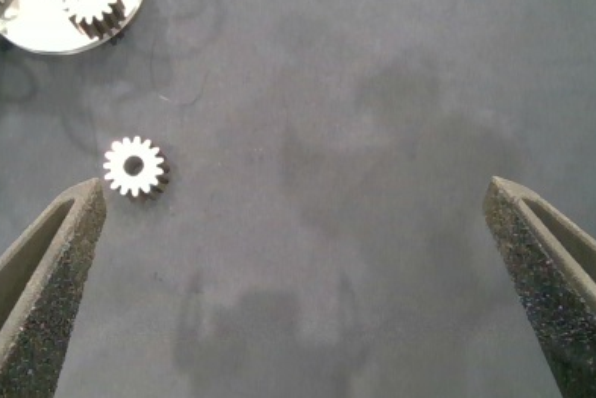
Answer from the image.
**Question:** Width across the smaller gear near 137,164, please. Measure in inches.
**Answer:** 1.7 inches, roughly.

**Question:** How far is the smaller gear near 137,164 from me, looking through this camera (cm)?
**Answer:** Roughly 35.5 centimeters.

